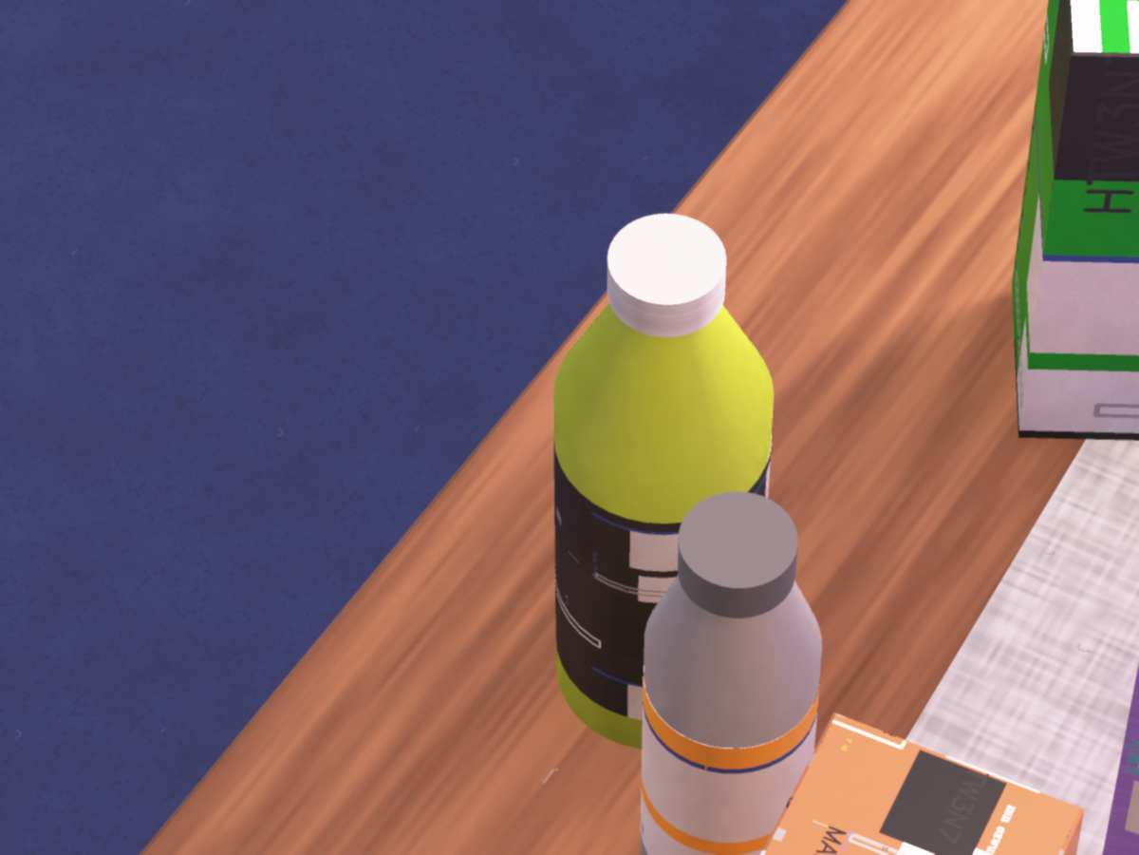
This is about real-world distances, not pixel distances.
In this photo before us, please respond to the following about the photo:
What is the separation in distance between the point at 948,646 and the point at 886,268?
143 mm

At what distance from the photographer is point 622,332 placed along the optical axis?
1.040 meters

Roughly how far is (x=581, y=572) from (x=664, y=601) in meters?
0.065

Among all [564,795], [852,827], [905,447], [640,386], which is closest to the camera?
[852,827]

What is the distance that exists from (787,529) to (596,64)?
124.7 cm

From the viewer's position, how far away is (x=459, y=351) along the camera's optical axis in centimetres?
211.9

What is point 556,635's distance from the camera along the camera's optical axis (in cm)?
115.4

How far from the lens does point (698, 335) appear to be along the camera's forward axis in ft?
3.402

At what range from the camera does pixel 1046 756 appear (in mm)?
1151

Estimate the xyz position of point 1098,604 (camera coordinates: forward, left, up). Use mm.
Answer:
(1183, -154, -52)

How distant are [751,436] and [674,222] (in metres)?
0.063

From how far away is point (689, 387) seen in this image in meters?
1.042

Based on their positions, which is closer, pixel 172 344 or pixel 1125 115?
pixel 1125 115

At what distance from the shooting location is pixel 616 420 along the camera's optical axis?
1050 millimetres

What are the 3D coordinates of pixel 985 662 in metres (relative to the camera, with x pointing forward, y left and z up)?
(1.171, -0.120, -0.068)

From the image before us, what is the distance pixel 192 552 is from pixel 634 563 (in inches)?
38.53

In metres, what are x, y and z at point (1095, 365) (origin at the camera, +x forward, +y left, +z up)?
(1.191, -0.154, 0.018)

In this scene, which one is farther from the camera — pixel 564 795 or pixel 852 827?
pixel 564 795

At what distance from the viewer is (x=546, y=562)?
1195 mm

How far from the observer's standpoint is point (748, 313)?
4.110ft

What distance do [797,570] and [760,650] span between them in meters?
0.167

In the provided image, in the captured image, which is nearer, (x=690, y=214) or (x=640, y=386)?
(x=640, y=386)

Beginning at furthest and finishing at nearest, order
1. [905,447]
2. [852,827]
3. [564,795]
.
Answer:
[905,447] → [564,795] → [852,827]
